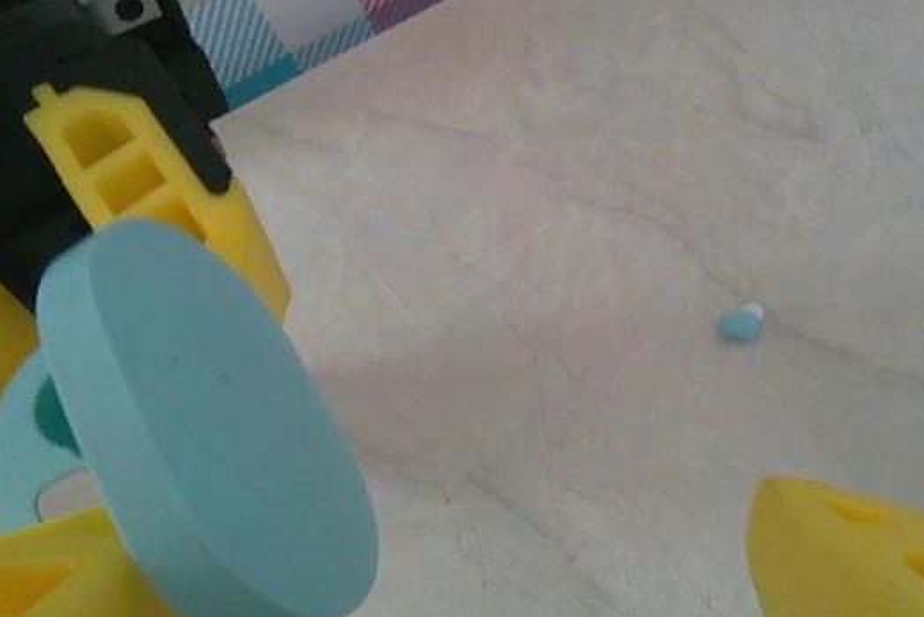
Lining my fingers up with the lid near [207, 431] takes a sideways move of 30 millimetres to the left.
